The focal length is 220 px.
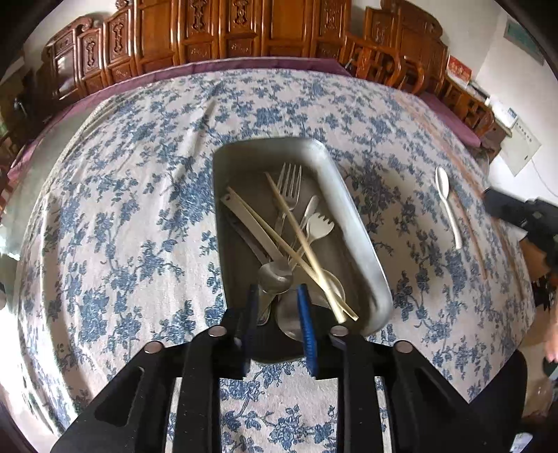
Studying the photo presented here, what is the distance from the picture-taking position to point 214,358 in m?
0.066

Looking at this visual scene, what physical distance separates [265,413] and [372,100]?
0.633 meters

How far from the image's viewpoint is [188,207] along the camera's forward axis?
231 millimetres

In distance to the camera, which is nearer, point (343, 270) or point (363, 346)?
point (363, 346)

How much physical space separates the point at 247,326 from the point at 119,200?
26.1cm

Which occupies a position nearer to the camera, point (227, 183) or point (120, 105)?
point (227, 183)

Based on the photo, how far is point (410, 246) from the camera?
0.233m

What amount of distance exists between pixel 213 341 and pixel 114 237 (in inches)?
8.67

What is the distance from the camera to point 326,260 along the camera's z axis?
21.5 cm

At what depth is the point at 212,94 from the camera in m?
0.362

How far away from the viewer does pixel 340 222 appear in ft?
0.703

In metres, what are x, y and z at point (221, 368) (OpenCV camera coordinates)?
(-0.021, 0.048, 0.067)

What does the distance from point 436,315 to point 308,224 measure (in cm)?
19.3

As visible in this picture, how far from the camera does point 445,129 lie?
445 mm

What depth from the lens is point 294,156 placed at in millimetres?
236

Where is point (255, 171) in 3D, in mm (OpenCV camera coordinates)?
(-27, -78, 246)

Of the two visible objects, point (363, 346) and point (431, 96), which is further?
point (431, 96)

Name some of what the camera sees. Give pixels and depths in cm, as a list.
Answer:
- blue floral cloth (122, 208): 22.2 cm
- metal tray (352, 208): 18.4 cm
- metal spoon (275, 275): 17.0 cm
